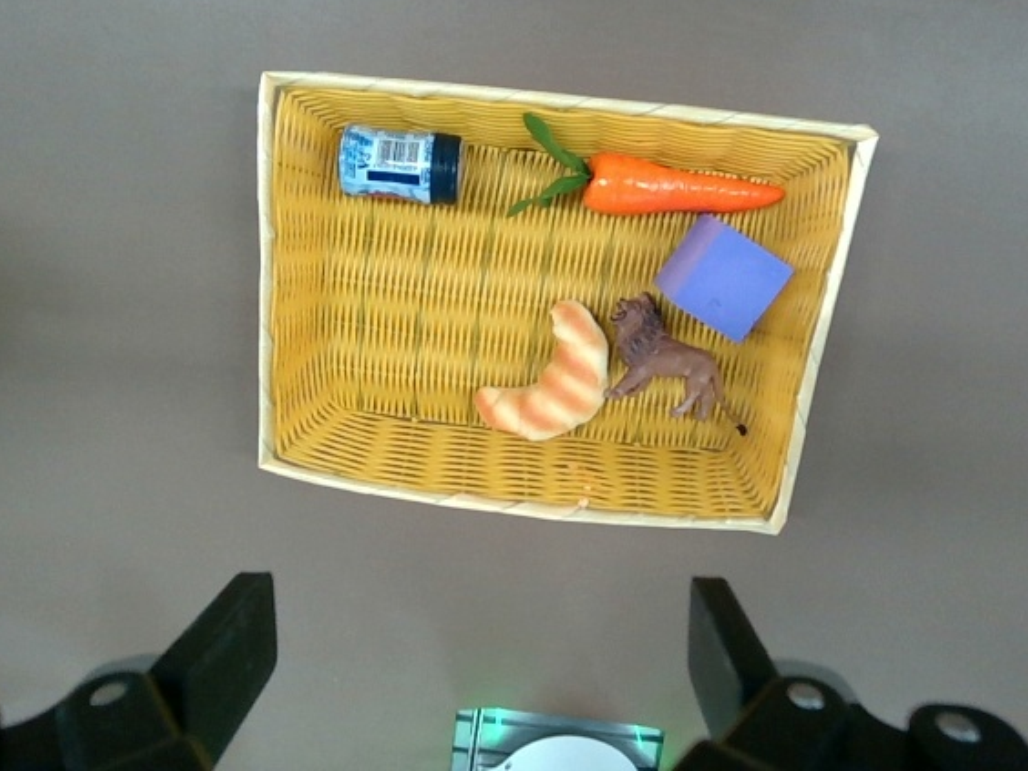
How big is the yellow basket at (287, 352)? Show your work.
Real size ≈ 37.9 cm
Edge pixels: (263, 277), (827, 333)
Apparent size = √((827 − 263)² + (333 − 277)²) = 567 px
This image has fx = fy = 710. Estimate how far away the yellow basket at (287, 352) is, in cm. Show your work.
Distance from the camera = focal length × real size / apparent size = 710 × 37.9 / 567 = 47.5 cm
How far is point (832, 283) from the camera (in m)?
0.46
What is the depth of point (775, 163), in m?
0.48
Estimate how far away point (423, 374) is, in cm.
55.1
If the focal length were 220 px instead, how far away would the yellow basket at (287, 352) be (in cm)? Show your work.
Distance from the camera = focal length × real size / apparent size = 220 × 37.9 / 567 = 14.7 cm
